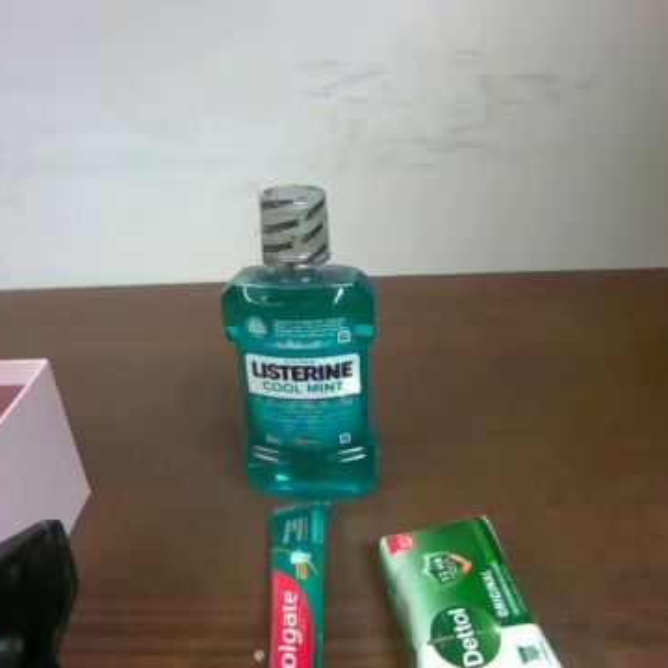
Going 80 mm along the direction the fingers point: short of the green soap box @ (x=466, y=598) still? yes
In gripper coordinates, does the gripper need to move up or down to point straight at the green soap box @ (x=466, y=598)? down
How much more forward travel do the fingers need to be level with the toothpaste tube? around 126 mm
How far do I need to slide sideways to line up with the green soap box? 43 mm to the right
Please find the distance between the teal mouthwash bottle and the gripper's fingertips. around 210 mm
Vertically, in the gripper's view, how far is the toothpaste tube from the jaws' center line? 149 mm down
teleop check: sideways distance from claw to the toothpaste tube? 31 mm to the left
